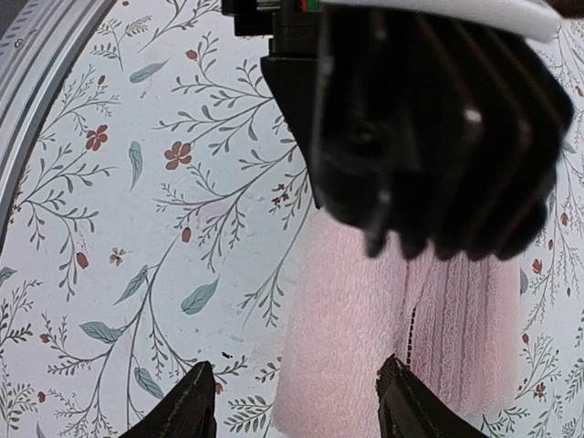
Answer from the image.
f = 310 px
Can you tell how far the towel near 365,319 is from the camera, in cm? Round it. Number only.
12
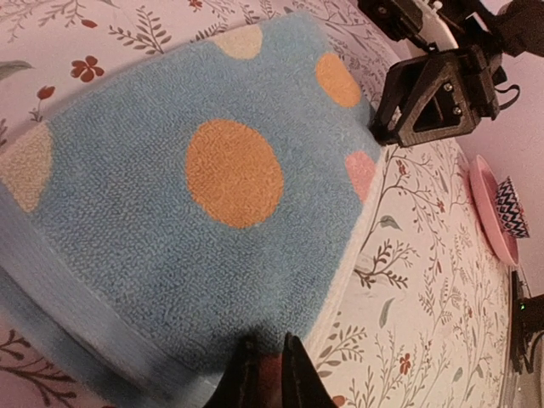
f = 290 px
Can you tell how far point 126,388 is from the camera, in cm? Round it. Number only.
7
